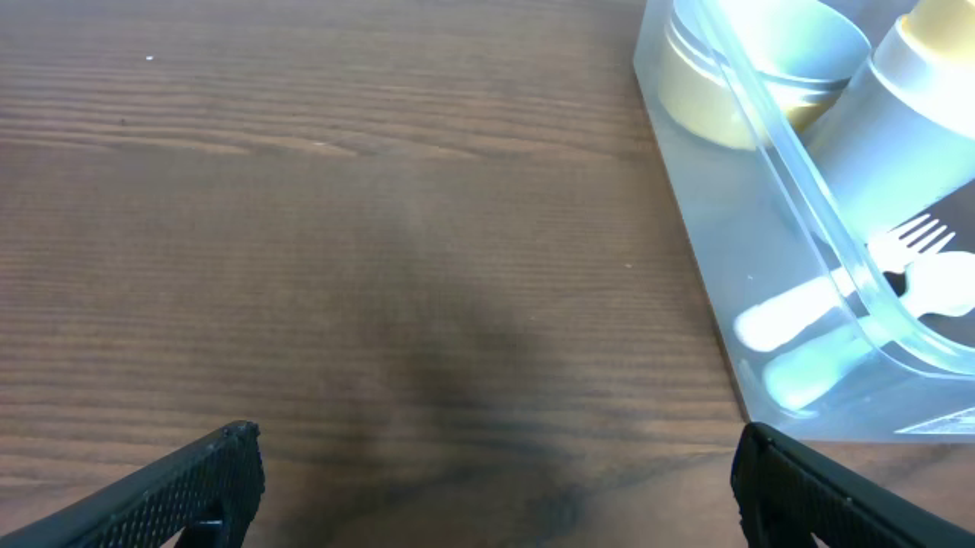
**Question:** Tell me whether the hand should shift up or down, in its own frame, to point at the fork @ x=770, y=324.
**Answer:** down

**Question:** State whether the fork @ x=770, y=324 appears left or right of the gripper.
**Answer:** right

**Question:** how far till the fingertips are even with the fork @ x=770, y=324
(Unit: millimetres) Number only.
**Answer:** 98

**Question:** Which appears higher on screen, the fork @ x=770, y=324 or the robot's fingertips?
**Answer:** the fork @ x=770, y=324

